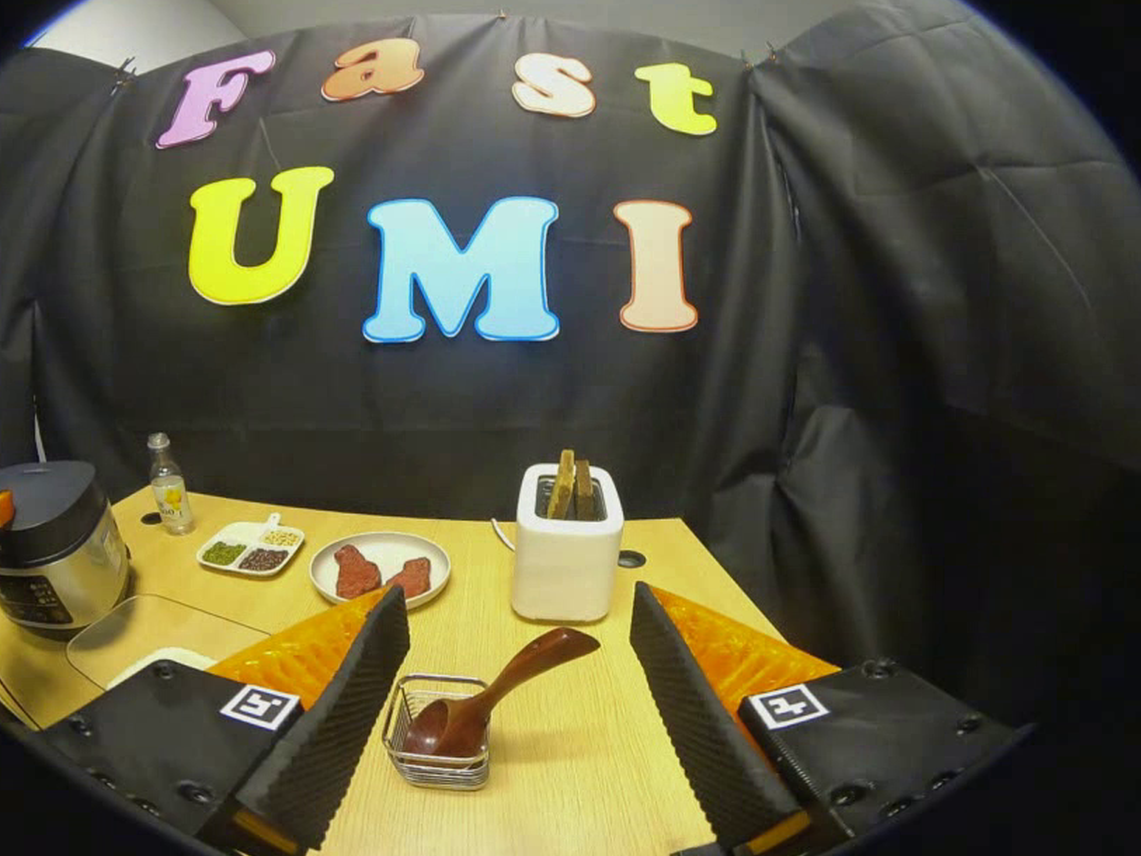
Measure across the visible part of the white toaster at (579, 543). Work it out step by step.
Real size ≈ 11.4 cm
Opposite edges: (515, 540), (619, 545)
Size in the image = √((619 − 515)² + (545 − 540)²) = 104 px
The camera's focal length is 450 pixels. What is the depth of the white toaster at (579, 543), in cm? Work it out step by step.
Depth = focal length × real size / size in the image = 450 × 11.4 / 104 = 49.3 cm
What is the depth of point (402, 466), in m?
0.829
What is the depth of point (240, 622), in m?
0.414
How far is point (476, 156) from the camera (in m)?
0.750
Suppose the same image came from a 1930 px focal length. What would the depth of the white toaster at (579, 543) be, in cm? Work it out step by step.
Depth = focal length × real size / size in the image = 1930 × 11.4 / 104 = 211.6 cm
